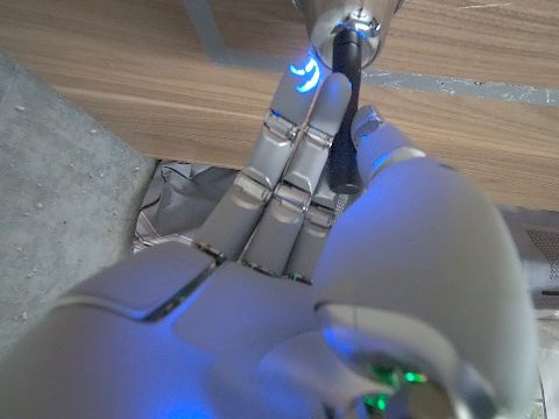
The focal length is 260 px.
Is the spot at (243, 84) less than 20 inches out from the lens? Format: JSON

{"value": true}

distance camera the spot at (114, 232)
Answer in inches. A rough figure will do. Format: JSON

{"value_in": 19}

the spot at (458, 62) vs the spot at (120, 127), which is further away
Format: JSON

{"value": "spot at (120, 127)"}

